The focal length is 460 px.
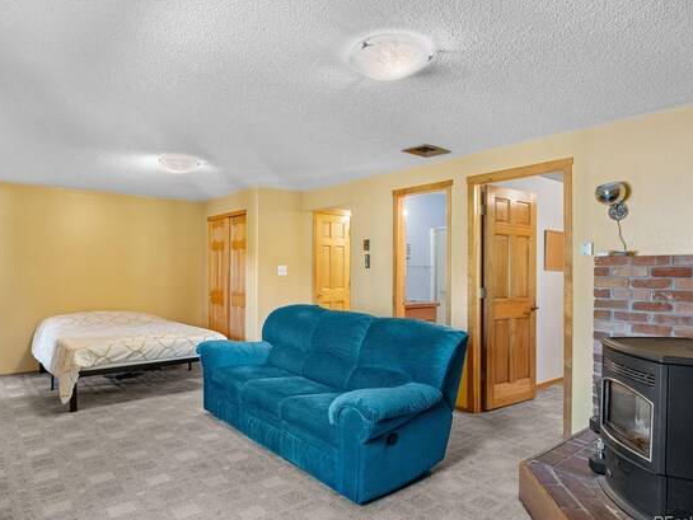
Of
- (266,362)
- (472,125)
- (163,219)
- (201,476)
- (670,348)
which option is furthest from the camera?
(163,219)

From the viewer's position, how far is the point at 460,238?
428cm

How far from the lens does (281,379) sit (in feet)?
11.6

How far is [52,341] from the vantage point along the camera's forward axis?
4.53 metres

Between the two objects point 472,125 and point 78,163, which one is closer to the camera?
point 472,125

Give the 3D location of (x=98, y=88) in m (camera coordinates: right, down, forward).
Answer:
(-1.43, -0.99, 2.61)

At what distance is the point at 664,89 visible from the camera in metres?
2.69

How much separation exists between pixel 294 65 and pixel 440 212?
496 cm

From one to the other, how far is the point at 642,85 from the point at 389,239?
2715mm

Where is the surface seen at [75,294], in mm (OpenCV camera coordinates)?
(-3576, 453, 5944)

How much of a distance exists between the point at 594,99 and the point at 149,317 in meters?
5.52

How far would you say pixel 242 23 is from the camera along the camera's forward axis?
1.95m

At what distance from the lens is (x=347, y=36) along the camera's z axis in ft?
6.81

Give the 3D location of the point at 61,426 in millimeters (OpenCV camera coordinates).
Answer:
(-2321, 1357, 3660)

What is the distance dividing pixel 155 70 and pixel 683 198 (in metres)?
3.19

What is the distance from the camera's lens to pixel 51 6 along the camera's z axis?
1808 millimetres

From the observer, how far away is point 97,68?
235 cm

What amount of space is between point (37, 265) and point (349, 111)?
15.8ft

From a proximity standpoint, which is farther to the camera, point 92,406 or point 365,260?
point 365,260

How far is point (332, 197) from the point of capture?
5.74 meters

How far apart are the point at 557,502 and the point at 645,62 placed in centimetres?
218

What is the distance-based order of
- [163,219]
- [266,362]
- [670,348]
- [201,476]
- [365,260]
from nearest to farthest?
[670,348] → [201,476] → [266,362] → [365,260] → [163,219]
